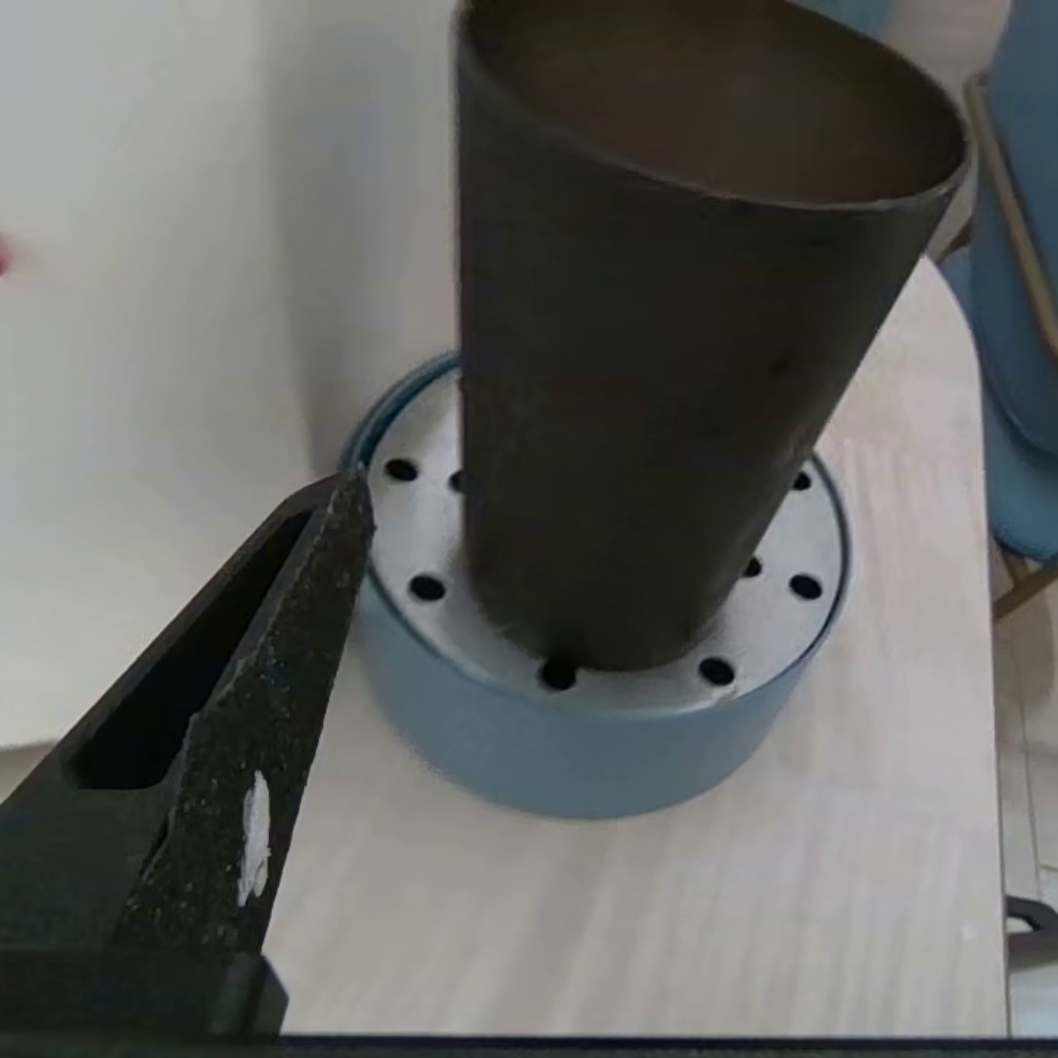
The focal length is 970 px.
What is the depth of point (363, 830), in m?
0.221
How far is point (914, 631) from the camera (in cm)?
28.5
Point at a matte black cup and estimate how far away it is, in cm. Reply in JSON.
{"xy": [710, 149], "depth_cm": 17.5}
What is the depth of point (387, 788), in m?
0.228
